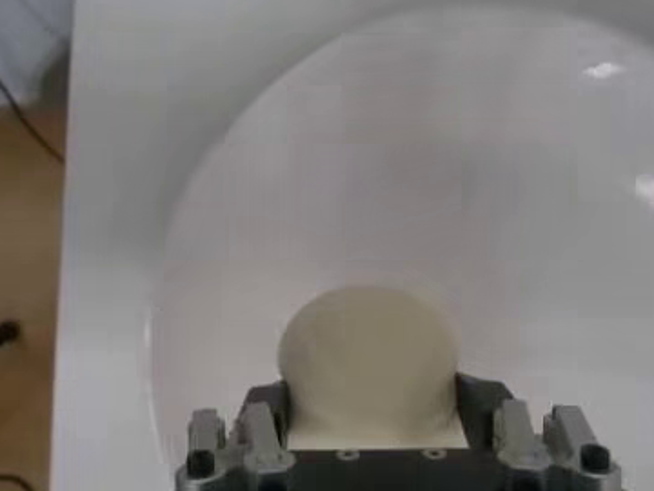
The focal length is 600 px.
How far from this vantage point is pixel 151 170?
28.6 cm

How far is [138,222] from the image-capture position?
288 millimetres

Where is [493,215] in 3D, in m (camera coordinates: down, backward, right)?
(-0.014, -0.284, 0.080)

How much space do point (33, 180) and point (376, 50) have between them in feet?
3.028

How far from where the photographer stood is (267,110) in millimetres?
259

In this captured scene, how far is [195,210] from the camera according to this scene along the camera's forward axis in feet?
0.860

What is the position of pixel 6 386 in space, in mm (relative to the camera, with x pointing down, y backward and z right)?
(245, -1052, -558)

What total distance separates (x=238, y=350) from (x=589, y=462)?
172mm

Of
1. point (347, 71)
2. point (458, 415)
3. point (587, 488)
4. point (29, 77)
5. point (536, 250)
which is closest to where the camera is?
point (587, 488)

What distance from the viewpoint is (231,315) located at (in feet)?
0.918

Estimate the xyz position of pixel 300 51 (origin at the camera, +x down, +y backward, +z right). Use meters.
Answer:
(-0.091, -0.284, -0.012)

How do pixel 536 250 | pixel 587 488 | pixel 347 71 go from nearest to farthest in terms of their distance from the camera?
pixel 587 488 < pixel 347 71 < pixel 536 250

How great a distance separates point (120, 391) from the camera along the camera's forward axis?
0.293 meters

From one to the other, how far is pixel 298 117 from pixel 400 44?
54 millimetres

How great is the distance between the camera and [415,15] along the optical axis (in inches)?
10.12

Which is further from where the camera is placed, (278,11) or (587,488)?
(278,11)

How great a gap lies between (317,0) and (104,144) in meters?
0.120

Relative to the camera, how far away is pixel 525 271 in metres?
0.287

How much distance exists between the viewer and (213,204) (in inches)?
10.43

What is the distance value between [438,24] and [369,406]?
0.163 metres

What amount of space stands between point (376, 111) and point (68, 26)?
2.225 ft

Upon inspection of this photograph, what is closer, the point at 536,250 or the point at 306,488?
the point at 306,488

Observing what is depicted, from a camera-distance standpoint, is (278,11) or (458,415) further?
(278,11)
